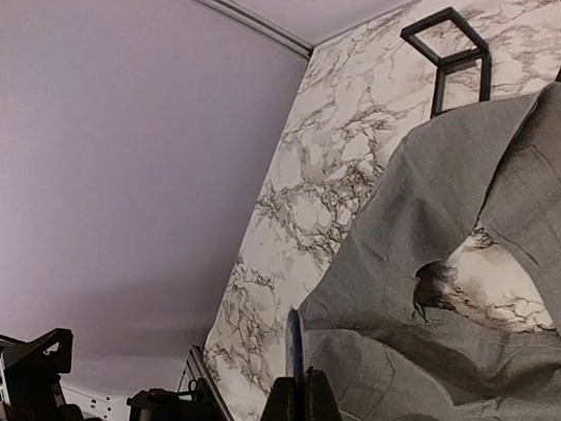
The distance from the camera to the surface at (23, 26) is 54 centimeters.
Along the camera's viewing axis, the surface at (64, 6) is 57 centimeters out.
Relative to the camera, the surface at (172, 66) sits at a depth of 68 centimeters.
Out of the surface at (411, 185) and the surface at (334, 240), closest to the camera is the surface at (411, 185).
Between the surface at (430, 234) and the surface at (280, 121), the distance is 56 centimeters.
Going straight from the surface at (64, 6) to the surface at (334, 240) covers 70 centimeters.
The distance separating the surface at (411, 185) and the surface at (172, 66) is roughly 57 centimeters.
